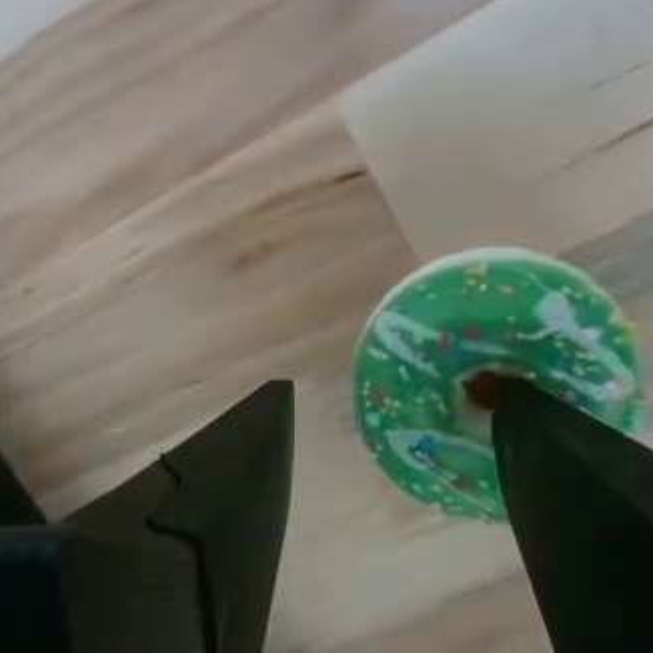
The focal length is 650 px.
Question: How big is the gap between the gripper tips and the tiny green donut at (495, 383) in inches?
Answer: 0.7

